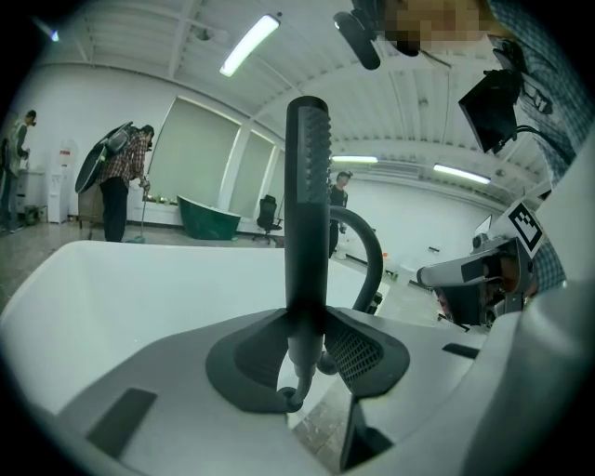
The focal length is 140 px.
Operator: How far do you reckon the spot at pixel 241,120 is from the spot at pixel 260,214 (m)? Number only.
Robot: 2.26
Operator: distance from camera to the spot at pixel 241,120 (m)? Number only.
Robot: 2.47
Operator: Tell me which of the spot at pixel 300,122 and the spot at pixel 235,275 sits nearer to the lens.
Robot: spot at pixel 300,122
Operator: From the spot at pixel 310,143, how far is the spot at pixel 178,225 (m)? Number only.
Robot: 3.24
